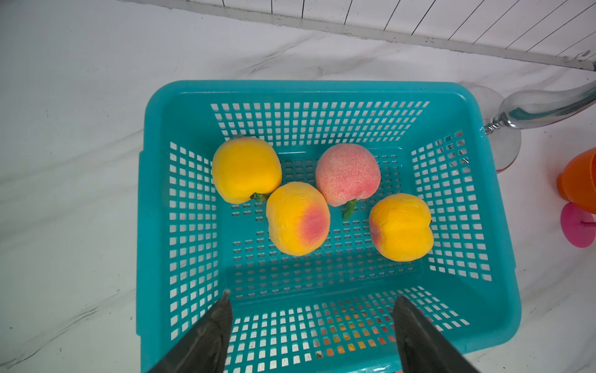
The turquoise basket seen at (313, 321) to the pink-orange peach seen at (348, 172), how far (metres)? 0.161 metres.
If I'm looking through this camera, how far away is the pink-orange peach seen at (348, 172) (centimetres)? 23.6 centimetres.
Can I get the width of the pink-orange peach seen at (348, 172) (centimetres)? 7.6 centimetres.
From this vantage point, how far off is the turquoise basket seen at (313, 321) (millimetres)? 234 millimetres.
